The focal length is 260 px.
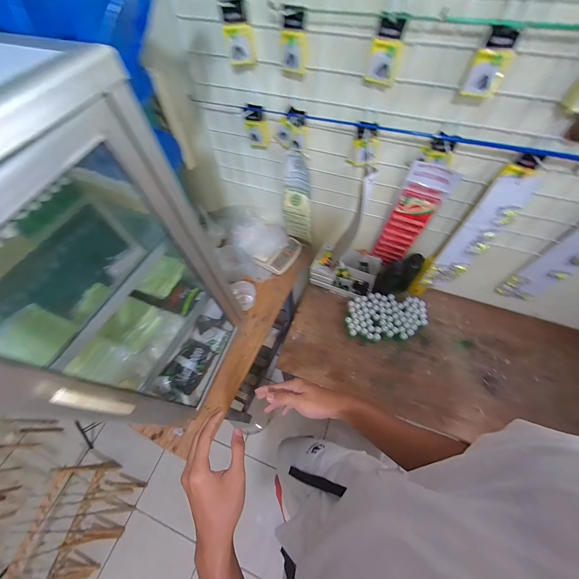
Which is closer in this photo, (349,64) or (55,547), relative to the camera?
(349,64)

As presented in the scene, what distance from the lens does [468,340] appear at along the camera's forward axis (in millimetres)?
874

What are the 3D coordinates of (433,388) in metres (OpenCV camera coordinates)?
(0.456, 0.313, 0.808)

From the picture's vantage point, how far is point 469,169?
0.59 m

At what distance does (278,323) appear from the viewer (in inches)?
51.44

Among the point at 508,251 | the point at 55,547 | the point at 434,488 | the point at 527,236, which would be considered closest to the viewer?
the point at 434,488

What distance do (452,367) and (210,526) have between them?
0.81 m

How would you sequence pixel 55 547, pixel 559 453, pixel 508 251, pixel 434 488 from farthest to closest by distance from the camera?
pixel 55 547
pixel 508 251
pixel 434 488
pixel 559 453

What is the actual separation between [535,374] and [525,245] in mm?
411

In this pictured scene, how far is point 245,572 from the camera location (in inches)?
42.87

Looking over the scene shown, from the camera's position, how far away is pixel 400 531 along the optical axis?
0.28 meters

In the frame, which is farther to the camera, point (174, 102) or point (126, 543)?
point (126, 543)

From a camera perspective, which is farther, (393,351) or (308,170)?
(393,351)

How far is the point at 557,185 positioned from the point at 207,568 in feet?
3.04

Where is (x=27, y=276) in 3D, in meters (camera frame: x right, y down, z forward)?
(-0.459, -0.022, 0.448)

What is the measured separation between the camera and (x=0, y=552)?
36.84 inches

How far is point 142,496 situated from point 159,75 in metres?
1.73

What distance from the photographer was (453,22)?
0.43m

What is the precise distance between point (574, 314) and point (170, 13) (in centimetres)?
133.8

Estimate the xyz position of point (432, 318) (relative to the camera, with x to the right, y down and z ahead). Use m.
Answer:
(0.510, 0.104, 0.908)

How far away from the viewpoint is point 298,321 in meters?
0.92

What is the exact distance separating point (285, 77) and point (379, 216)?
0.43 metres

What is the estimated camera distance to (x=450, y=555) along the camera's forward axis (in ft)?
0.72
